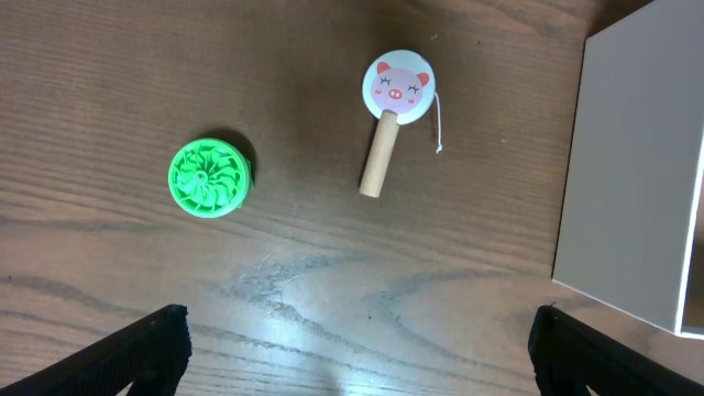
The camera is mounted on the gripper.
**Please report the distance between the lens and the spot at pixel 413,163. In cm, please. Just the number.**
26.4

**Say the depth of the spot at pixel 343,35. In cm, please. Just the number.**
25.7

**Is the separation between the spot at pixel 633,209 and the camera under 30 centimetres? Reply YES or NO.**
YES

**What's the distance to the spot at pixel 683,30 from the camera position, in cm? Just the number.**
19.6

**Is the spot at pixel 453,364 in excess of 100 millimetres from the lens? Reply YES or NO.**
YES

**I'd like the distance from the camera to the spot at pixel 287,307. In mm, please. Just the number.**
262

